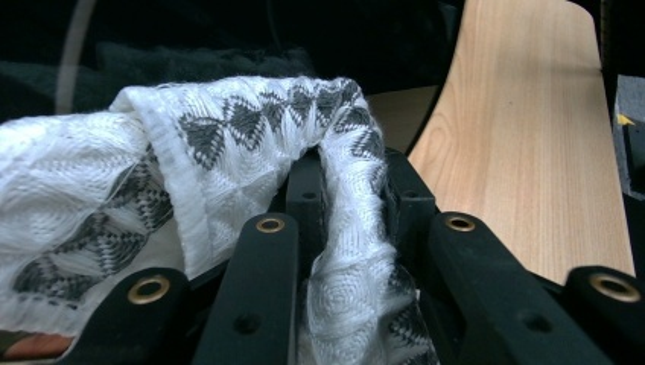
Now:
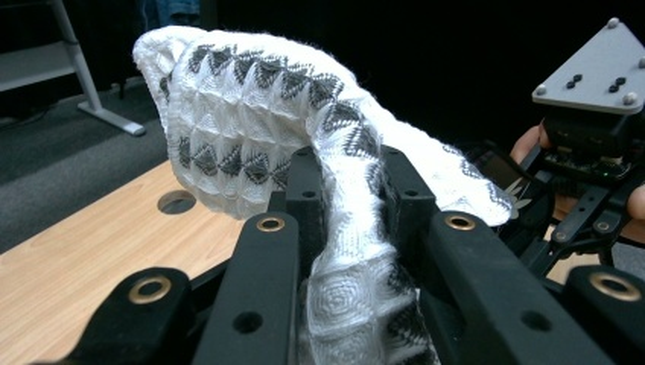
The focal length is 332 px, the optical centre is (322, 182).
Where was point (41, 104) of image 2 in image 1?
out of view
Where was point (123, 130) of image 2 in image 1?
out of view
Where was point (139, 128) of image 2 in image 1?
out of view
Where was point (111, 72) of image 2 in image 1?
out of view
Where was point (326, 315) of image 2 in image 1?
moved
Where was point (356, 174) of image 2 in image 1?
moved
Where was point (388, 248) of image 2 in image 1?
moved
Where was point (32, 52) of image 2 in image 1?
out of view
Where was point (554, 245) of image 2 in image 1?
out of view
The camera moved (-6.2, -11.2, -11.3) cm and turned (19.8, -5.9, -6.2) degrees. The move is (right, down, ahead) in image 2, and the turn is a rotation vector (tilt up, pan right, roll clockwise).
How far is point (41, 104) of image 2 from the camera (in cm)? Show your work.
Match in image 1: out of view, so can't triangulate
Depth ≈ 184.6 cm
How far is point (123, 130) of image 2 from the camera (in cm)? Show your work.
Match in image 1: out of view, so can't triangulate
Depth ≈ 174.8 cm
